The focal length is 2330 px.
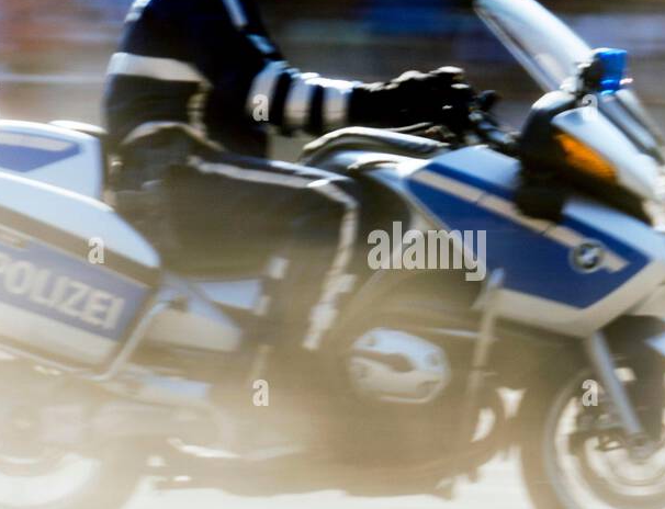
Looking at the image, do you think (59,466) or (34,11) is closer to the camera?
(59,466)

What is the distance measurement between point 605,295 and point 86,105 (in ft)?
23.8

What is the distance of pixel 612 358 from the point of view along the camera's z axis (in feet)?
20.1

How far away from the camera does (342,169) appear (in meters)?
6.31

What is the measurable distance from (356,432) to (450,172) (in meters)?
0.73

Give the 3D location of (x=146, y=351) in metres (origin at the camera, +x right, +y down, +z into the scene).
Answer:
(-0.50, 0.26, 6.28)

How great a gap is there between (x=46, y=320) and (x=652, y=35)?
7.27 m

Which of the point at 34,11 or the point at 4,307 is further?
the point at 34,11

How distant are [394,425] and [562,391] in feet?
1.49

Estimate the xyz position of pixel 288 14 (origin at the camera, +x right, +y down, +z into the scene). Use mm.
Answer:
(-269, -1455, 14188)

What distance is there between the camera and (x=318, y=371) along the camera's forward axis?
20.4ft

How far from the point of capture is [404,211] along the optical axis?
244 inches

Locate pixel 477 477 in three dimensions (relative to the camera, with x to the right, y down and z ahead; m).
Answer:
(0.39, 0.60, 6.23)

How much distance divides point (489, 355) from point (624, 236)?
1.59 ft

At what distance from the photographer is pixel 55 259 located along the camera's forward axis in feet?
20.5

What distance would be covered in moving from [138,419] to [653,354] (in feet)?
4.51

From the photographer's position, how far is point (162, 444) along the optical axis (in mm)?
6249

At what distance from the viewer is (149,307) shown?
6234mm

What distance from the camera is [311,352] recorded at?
622 cm

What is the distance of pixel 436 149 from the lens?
6274 millimetres

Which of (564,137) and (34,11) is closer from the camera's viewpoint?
(564,137)
